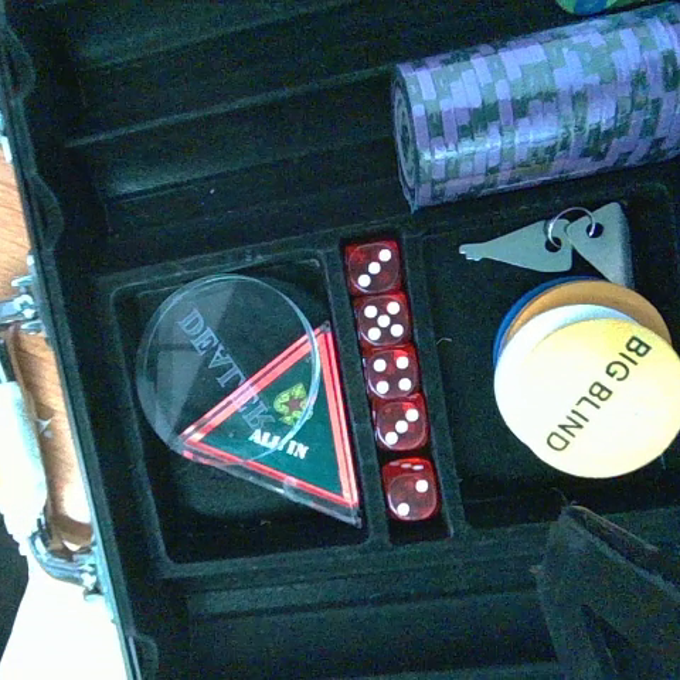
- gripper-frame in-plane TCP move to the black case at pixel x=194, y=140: left 2.8 cm / up 5.2 cm
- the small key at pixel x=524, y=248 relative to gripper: right 7.7 cm / up 2.2 cm / forward 10.1 cm
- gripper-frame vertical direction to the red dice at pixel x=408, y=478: down
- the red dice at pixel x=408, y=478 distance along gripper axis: 6.8 cm
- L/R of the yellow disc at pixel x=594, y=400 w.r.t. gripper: right
